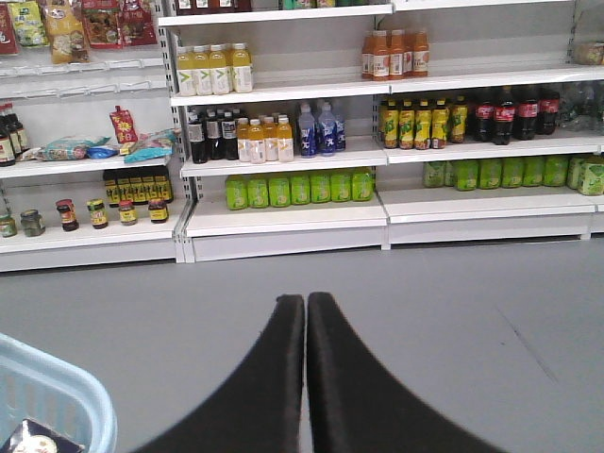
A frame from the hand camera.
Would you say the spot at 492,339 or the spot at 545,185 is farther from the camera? The spot at 545,185
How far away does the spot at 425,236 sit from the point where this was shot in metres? 2.07 meters
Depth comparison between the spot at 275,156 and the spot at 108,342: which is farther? The spot at 275,156
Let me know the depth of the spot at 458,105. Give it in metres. 2.04 meters
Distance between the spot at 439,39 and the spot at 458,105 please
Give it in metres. 0.33 meters
